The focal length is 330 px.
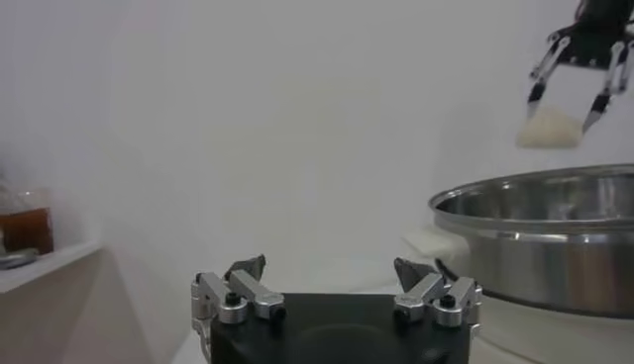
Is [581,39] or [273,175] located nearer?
[581,39]

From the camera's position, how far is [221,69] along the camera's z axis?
25.15 inches

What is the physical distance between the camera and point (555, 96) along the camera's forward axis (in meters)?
0.683

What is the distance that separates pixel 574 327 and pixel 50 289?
0.877 meters

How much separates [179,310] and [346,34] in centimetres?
67.0

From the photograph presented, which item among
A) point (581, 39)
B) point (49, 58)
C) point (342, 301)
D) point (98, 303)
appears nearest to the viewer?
point (342, 301)

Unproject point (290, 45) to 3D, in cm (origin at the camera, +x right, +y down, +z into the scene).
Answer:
(-5.5, -27.3, 64.1)

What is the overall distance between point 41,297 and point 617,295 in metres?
0.926

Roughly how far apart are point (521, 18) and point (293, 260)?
68.9 centimetres

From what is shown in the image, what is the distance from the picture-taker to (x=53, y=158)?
2.100 ft

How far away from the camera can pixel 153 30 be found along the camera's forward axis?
623 millimetres

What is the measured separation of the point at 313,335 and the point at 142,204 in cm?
63.8

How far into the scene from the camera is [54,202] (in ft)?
2.128

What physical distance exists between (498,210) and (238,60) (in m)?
0.531

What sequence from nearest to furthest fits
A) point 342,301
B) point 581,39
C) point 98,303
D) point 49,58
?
point 342,301, point 581,39, point 49,58, point 98,303

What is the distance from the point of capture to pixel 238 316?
14.1 cm

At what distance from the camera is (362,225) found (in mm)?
690

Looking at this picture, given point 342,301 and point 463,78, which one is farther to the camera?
point 463,78

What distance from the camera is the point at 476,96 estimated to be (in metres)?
0.675

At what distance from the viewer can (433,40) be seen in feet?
2.156

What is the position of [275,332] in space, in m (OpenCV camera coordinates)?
(-0.018, 0.062, 0.134)

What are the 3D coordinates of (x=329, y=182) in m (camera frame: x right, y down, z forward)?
(0.022, -0.002, 0.676)

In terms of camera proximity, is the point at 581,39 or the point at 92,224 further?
the point at 92,224
